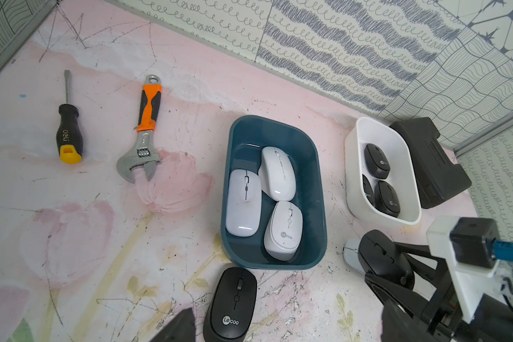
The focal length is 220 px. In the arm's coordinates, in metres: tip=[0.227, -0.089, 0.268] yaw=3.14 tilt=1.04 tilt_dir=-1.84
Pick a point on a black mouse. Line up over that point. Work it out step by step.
Black mouse: at (228, 317)
Going straight down, the gripper lands at: (213, 328)
Offset right in the picture ≈ 0.016 m
Offset up in the picture ≈ 0.011 m
Picture right, in the arm's axes = (cos(yaw), sin(yaw)) = (cos(3.14), sin(3.14)) = (-1.000, 0.002)
Picture up, in the arm's axes = (-sin(yaw), cos(yaw)) = (-0.002, -1.000)
Move = offset right × picture right + offset up × picture up = 0.016 × (-1.000, 0.002) + 0.011 × (-0.002, -1.000) = (-0.016, -0.011) m
New position = tip + move = (0.227, -0.089) + (-0.016, -0.011) = (0.211, -0.100) m
Length of the move = √((-0.016)² + (-0.011)²) = 0.019 m
Lined up to begin with (within 0.02 m)? 0.019 < 0.02, so yes
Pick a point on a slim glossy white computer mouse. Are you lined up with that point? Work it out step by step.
Slim glossy white computer mouse: at (282, 237)
Going straight down, the gripper lands at: (213, 328)
Offset right in the picture ≈ 0.086 m
Offset up in the picture ≈ 0.118 m
Picture right, in the arm's axes = (cos(yaw), sin(yaw)) = (cos(3.14), sin(3.14)) = (-1.000, 0.002)
Picture up, in the arm's axes = (-sin(yaw), cos(yaw)) = (-0.002, -1.000)
Move = offset right × picture right + offset up × picture up = 0.086 × (-1.000, 0.002) + 0.118 × (-0.002, -1.000) = (-0.086, -0.118) m
New position = tip + move = (0.227, -0.089) + (-0.086, -0.118) = (0.141, -0.207) m
Length of the move = √((-0.086)² + (-0.118)²) = 0.146 m
Lined up (within 0.02 m)? 0.146 ≥ 0.02, so no
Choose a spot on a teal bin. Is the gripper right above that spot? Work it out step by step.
Teal bin: at (255, 132)
Going straight down, the gripper lands at: (213, 328)
Offset right in the picture ≈ 0.026 m
Offset up in the picture ≈ 0.298 m
Picture right, in the arm's axes = (cos(yaw), sin(yaw)) = (cos(3.14), sin(3.14)) = (-1.000, 0.002)
Picture up, in the arm's axes = (-sin(yaw), cos(yaw)) = (-0.002, -1.000)
Move = offset right × picture right + offset up × picture up = 0.026 × (-1.000, 0.002) + 0.298 × (-0.002, -1.000) = (-0.027, -0.298) m
New position = tip + move = (0.227, -0.089) + (-0.027, -0.298) = (0.200, -0.387) m
Length of the move = √((-0.027)² + (-0.298)²) = 0.299 m
Lined up (within 0.02 m)? 0.299 ≥ 0.02, so no
